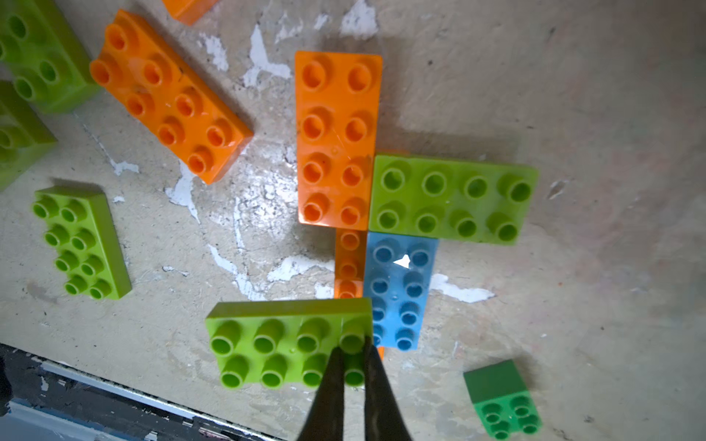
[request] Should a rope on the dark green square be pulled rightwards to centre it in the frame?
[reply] No.
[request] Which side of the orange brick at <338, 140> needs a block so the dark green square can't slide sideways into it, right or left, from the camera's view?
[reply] Right.
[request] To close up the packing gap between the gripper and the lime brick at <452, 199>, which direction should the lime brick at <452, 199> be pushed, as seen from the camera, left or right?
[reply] Left.
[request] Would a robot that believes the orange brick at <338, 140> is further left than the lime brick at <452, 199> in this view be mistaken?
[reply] No.
